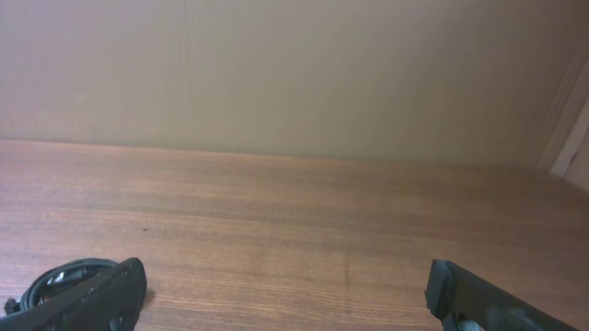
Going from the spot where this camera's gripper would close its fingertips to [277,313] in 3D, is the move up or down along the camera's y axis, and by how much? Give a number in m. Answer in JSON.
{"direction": "down", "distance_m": 0.111}

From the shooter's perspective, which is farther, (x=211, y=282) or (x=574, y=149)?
(x=574, y=149)

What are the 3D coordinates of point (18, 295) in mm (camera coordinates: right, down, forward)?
(-271, 130, 295)

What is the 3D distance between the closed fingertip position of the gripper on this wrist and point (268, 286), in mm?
246

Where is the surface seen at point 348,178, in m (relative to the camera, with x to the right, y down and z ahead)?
(0.105, 0.026, 0.553)

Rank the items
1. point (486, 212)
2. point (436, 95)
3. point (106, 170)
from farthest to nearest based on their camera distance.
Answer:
point (436, 95) > point (106, 170) > point (486, 212)

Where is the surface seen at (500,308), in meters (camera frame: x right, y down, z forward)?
(0.047, 0.032, 0.066)

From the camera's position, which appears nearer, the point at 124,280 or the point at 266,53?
the point at 124,280

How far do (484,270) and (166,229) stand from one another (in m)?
0.40

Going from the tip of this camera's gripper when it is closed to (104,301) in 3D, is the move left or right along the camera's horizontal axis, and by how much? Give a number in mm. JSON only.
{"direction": "left", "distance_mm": 47}

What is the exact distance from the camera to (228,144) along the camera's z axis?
0.64 metres

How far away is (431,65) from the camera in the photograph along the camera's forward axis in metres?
0.56

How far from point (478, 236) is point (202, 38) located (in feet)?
1.84

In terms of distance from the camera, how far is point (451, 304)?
0.09 metres

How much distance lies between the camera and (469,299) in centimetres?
7.7

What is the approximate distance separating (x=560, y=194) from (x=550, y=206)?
0.219 ft

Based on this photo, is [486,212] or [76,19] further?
[76,19]

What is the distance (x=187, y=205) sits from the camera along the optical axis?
45.1 cm

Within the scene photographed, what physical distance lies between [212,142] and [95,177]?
8.84 inches

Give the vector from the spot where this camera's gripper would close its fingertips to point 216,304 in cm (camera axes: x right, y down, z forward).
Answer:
(-7.4, 10.5, 20.2)

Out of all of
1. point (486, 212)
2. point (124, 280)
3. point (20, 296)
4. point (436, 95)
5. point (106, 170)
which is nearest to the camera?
point (124, 280)

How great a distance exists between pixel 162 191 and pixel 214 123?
0.20 metres

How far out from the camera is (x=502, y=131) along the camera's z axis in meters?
0.60

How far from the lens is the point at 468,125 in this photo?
1.971 feet

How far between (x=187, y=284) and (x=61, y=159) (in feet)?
1.44

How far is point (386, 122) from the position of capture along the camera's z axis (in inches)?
23.91

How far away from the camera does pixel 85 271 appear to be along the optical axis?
0.976ft
